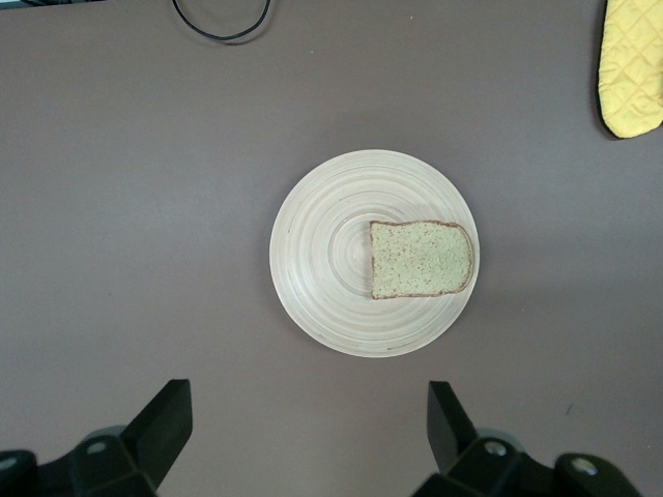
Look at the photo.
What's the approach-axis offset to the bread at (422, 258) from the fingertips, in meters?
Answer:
Looks like 0.418m.
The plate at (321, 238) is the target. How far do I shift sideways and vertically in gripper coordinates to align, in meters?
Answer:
You'd move 0.010m to the left and 0.045m up.
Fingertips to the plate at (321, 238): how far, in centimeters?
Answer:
It's 44.9cm.
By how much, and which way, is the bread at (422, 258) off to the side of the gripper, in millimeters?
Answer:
For the bread at (422, 258): 135mm to the right.
